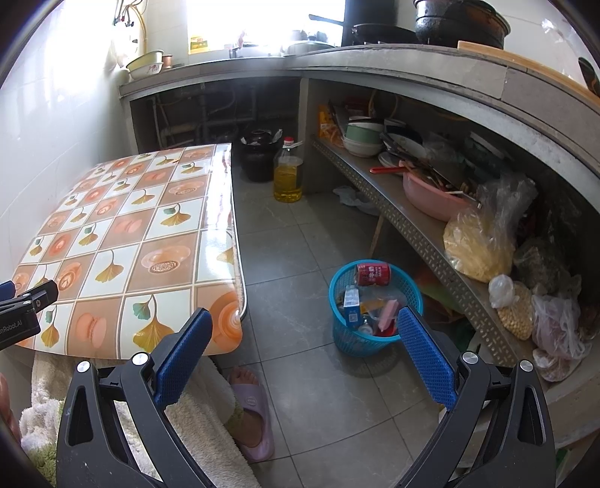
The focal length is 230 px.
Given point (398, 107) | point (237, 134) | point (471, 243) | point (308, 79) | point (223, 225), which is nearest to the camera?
point (223, 225)

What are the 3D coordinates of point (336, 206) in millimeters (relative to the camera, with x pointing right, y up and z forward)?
(157, 224, 1224)

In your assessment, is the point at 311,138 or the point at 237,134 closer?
the point at 311,138

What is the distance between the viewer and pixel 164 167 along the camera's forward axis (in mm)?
467

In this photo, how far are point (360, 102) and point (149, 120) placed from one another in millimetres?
1330

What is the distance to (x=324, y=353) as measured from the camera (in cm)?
64.5

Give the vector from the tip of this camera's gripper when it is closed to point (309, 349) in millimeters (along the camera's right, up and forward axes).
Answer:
(6, -271, 522)

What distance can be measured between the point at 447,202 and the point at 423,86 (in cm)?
28.5

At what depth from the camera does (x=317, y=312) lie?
751 millimetres

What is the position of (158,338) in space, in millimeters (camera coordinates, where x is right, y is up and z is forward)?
(-140, -85, 171)

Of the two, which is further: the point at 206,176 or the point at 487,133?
the point at 487,133

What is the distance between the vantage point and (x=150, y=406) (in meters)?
0.041

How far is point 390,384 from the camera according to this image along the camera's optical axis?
56.5cm

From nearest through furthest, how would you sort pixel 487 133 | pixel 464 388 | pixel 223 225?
pixel 464 388
pixel 223 225
pixel 487 133

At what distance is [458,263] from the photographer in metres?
0.419

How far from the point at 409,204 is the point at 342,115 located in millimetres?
604

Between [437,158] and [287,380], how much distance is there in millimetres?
833

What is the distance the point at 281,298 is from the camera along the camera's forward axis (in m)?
0.784

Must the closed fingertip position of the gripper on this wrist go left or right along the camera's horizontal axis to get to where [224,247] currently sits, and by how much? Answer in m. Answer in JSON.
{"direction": "left", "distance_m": 0.103}

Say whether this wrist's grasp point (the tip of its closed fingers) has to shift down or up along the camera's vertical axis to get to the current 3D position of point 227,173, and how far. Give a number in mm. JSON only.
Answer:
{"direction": "up", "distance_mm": 190}

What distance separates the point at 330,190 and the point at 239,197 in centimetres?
52.4

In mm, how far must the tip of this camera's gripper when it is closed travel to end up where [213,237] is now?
203

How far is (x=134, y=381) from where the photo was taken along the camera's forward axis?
48 mm

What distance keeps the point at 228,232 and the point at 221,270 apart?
2.82 inches

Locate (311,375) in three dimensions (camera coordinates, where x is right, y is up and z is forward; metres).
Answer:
(0.012, -0.367, 0.589)

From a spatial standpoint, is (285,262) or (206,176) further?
(285,262)

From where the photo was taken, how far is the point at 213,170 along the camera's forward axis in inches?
17.52
